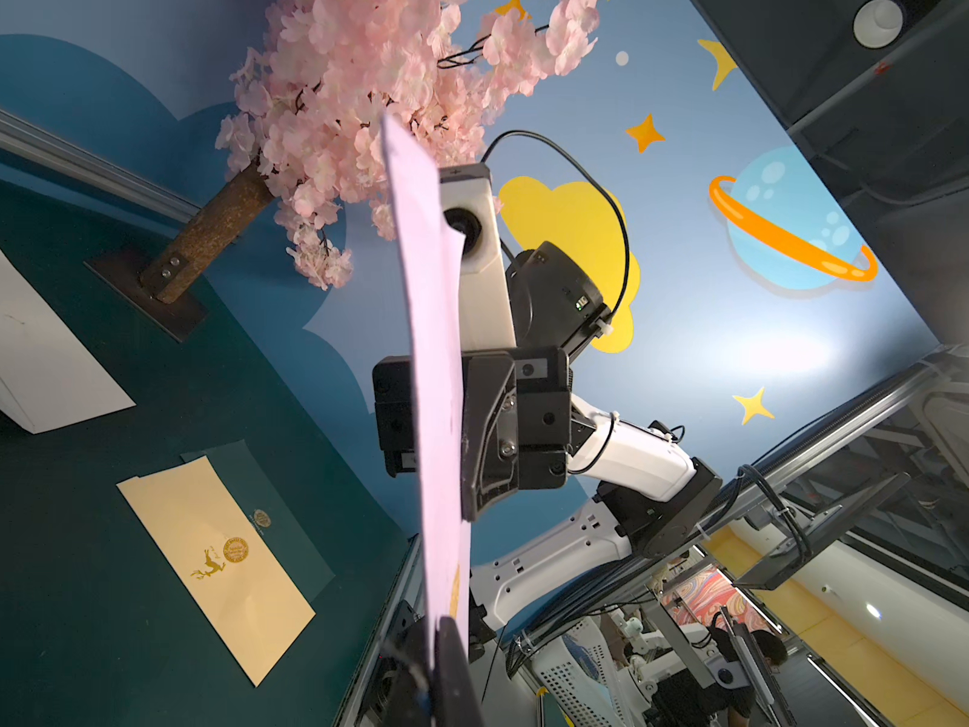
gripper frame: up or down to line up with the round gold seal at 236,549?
Down.
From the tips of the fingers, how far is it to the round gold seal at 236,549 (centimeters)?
Roughly 42.0 centimetres.
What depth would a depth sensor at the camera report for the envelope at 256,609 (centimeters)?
Roughly 41.8 centimetres.
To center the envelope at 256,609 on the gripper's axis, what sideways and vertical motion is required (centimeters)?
Left 18.0 centimetres / down 28.3 centimetres.
